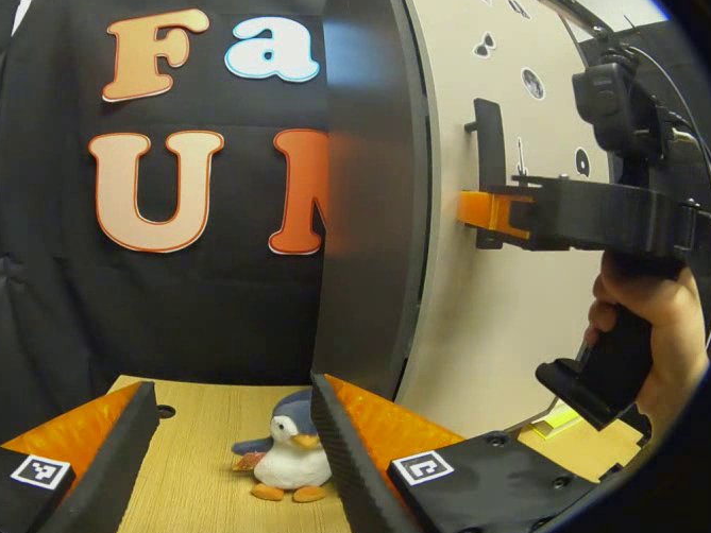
For this image, determine the depth of point x=450, y=268.
A: 0.330m B: 0.106m C: 0.060m D: 0.187m
-> A
For this image, determine the depth of point x=355, y=184.
A: 0.712m B: 0.480m
-> B
For this image, determine the depth of point x=258, y=246.
A: 0.125m B: 0.223m C: 0.709m D: 0.398m
-> C
For this image, determine the depth of point x=34, y=140.
A: 0.309m B: 0.474m C: 0.726m
-> B
For this image, determine the depth of point x=120, y=6.
A: 0.125m B: 0.248m C: 0.489m D: 0.966m
-> C
For this image, determine the depth of point x=376, y=48.
A: 0.342m B: 0.139m C: 0.218m D: 0.088m
-> A
Work out how far point x=309, y=132 is from the camera's viewpoint.
A: 0.226m B: 0.686m C: 0.327m D: 0.474m
-> B
